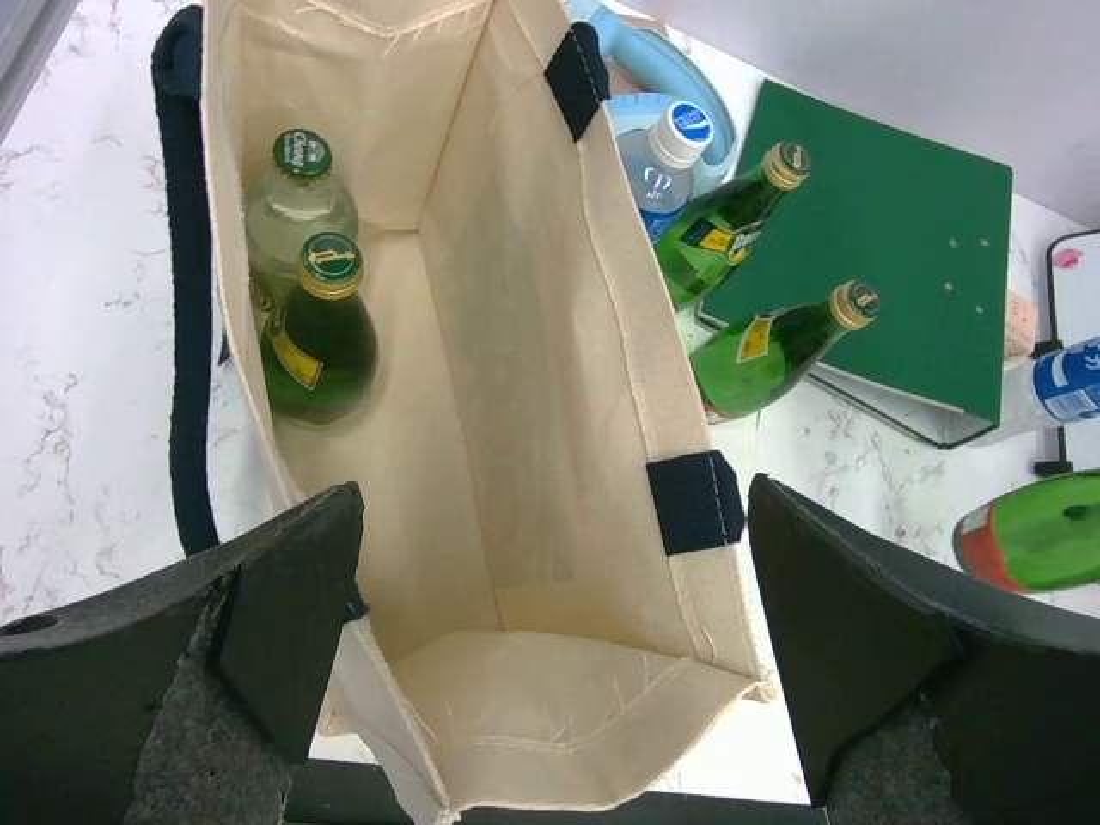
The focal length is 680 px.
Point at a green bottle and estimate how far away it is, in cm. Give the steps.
Position in the image: (750, 365)
Edges: (771, 313), (803, 376)
Apparent size = sqrt((803 - 771)^2 + (376 - 313)^2) = 71 px
Physical size: about 4.9 cm
Depth = focal length * physical size / apparent size = 680 * 4.9 / 71 = 46.9 cm
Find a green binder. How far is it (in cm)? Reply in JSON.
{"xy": [896, 210], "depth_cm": 66.3}
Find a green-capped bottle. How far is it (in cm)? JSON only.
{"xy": [318, 342], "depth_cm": 33.8}
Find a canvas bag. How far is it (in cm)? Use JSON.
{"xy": [581, 671], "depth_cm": 27.8}
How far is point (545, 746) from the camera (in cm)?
23.3
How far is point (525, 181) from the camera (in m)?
0.349
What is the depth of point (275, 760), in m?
0.104
